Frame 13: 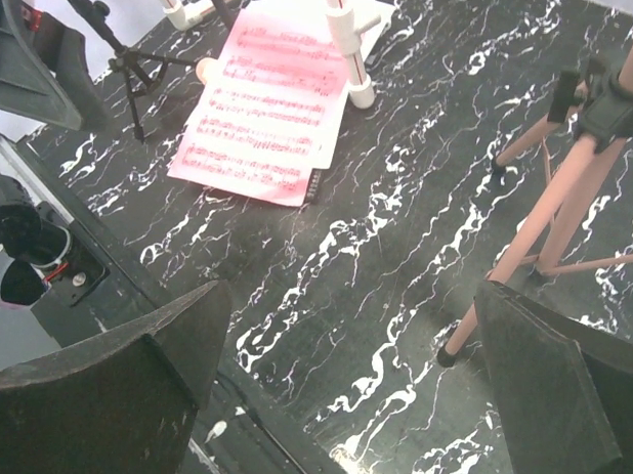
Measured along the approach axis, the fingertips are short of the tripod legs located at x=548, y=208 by 4.4 inches.
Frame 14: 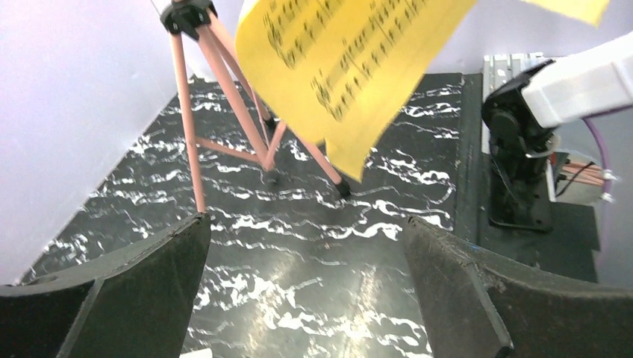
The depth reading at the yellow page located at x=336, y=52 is 6.7 inches.
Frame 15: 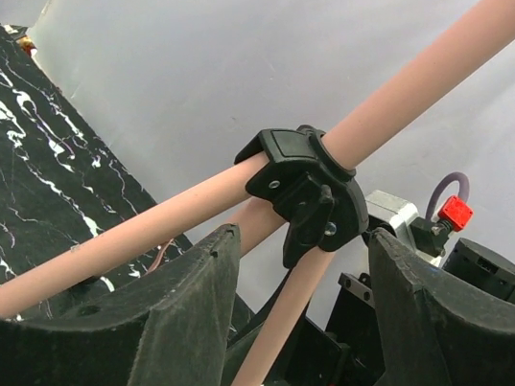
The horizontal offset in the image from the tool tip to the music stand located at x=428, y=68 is 1.9 inches right.
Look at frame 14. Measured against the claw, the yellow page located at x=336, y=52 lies right.
